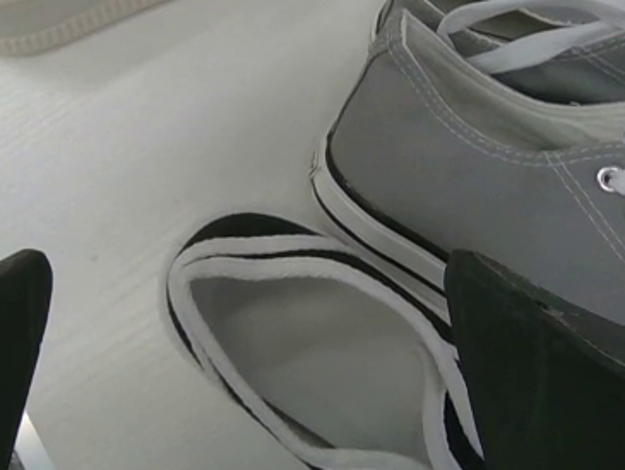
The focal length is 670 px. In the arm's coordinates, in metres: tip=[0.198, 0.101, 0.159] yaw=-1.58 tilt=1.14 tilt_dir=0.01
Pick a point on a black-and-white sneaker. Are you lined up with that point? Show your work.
Black-and-white sneaker: at (336, 359)
Going straight down, the gripper lands at: (258, 316)
Offset right in the picture ≈ 0.033 m
Offset up in the picture ≈ -0.018 m
Picture right, in the arm's axes = (cos(yaw), sin(yaw)) = (cos(-1.58), sin(-1.58)) = (-0.009, -1.000)
Picture up, in the arm's axes = (-sin(yaw), cos(yaw)) = (1.000, -0.009)
Move = offset right × picture right + offset up × picture up = 0.033 × (-0.009, -1.000) + (-0.018) × (1.000, -0.009) = (-0.018, -0.033) m
New position = tip + move = (0.198, 0.101) + (-0.018, -0.033) = (0.180, 0.068) m
Distance to move = √((-0.018)² + (-0.033)²) = 0.038 m
Lined up (within 0.02 m)? 0.038 ≥ 0.02, so no
